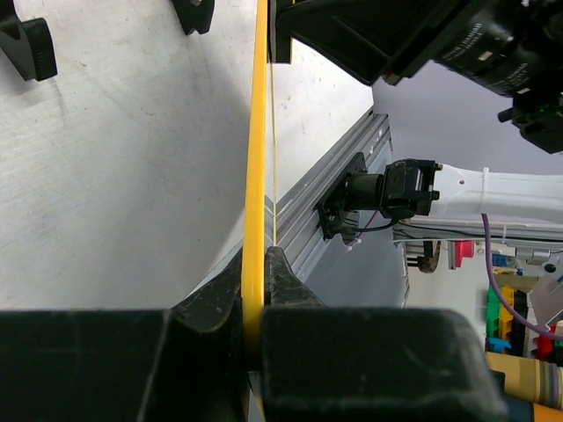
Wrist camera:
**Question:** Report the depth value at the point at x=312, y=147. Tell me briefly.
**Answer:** Approximately 0.510 m.

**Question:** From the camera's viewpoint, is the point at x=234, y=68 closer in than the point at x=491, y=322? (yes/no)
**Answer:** Yes

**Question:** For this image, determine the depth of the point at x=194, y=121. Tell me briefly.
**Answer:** 0.316 m from the camera.

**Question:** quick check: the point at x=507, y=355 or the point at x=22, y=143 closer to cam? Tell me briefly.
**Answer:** Pretty sure it's the point at x=22, y=143.

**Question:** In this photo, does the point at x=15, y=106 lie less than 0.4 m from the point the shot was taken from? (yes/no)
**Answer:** Yes

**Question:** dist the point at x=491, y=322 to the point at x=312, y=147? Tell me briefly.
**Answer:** It's about 2.686 m.

